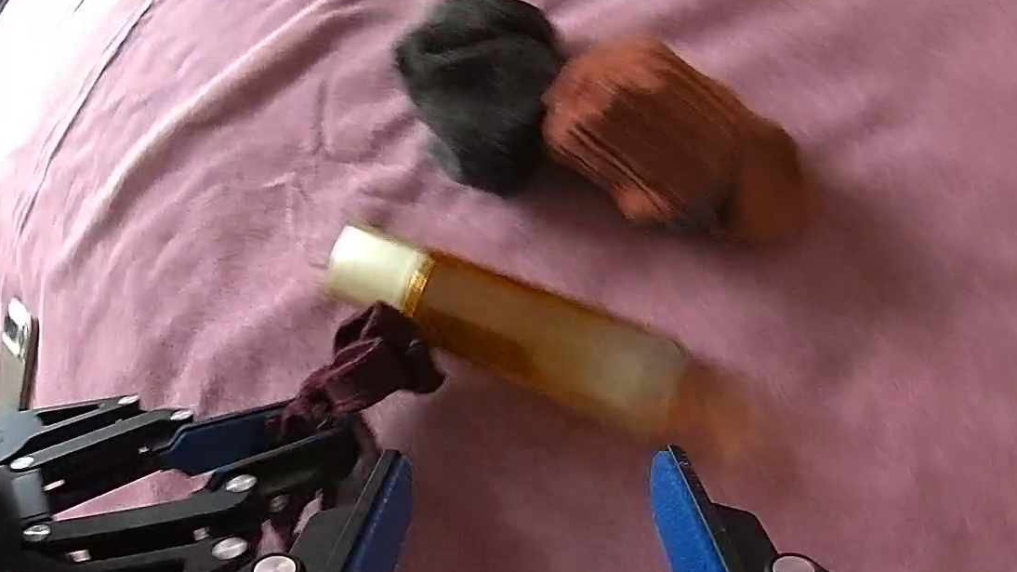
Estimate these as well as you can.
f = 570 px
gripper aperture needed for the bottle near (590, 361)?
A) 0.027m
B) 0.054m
A
